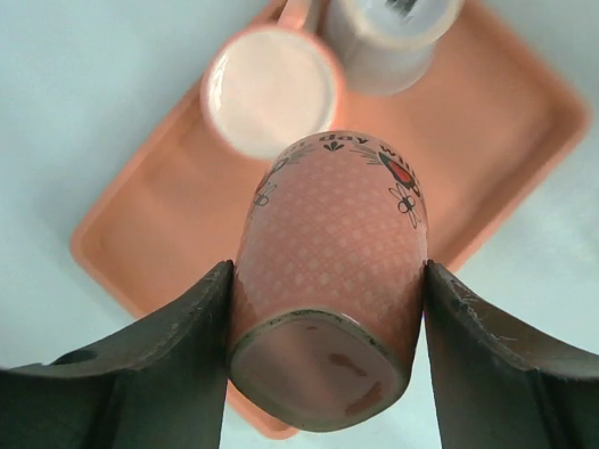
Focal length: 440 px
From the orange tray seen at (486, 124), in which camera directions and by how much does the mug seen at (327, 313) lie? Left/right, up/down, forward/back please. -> 117 millimetres to the left / 94 millimetres down / 233 millimetres back.
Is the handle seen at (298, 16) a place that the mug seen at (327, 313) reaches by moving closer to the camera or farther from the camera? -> Farther.
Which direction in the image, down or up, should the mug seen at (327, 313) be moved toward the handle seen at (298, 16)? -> Up.
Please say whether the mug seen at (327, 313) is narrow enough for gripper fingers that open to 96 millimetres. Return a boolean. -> True
